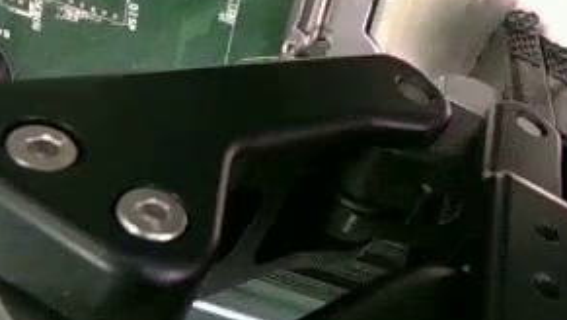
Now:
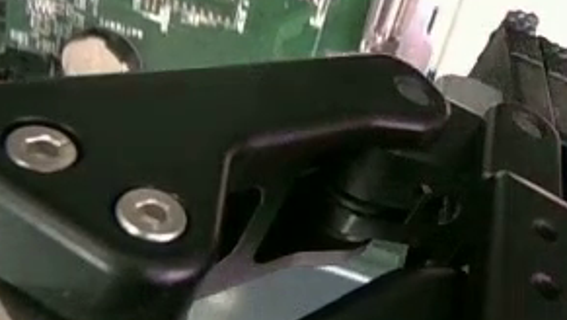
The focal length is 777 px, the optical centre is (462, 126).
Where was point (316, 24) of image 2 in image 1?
[227, 20]
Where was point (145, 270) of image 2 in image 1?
on the gripper
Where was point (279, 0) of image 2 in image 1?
out of view
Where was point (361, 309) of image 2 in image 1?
on the gripper
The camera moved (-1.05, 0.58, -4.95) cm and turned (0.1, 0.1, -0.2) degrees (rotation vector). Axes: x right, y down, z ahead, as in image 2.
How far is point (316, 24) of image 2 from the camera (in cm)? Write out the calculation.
Same point in image 1: (227, 20)
Lens distortion: small
Corrected for the turn = (227, 20) rotated by (-0.1, -0.1, 0.2) degrees = (226, 21)
Shift in x = 226 - 316 = -90 px
Pixels from centre = 226 - 462 = -236 px
Depth = (focal length × move right - pixels from centre × move ahead) / shift = (777 × (-1.05) - (-236) × (-4.95)) / (-90) = (-815.85 - 1168.2) / (-90) = -1984.05 / (-90) = 22.0 cm
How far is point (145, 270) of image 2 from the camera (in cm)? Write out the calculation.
Same point in image 1: it moves with the camera, so can't triangulate
Estimated depth ≈ 6.7 cm
